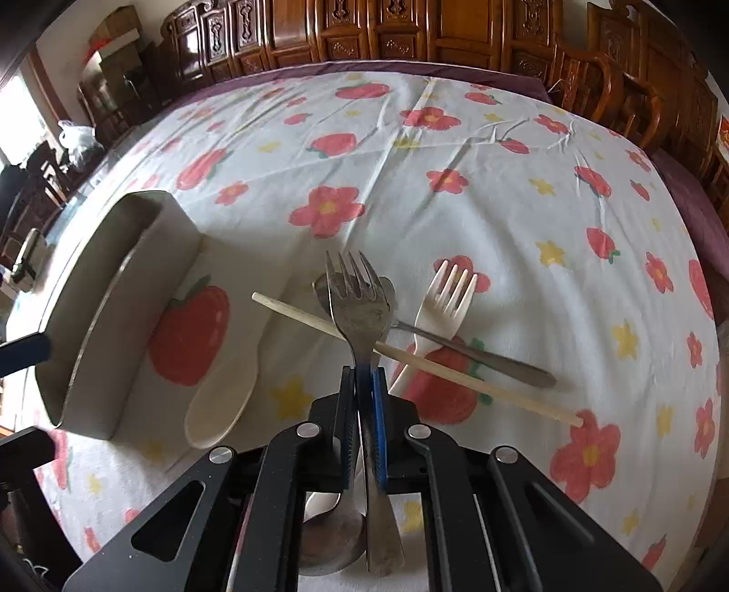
The spot at pixel (491,151) has a depth from the camera of twenty-two centimetres.
Between the spot at pixel (418,539) and the spot at pixel (236,405), the greater distance from the camera belongs to the spot at pixel (236,405).
Checking the spot at pixel (476,319) against the spot at pixel (282,119), the one with less depth is the spot at pixel (476,319).
The spot at pixel (129,240) has a depth from the camera of twenty-two centimetres.
The direct distance between the spot at pixel (129,240) and the spot at pixel (418,539) works out to thirty-five centimetres.
Along the camera's viewing axis, the spot at pixel (224,339) is sixteen centimetres out.
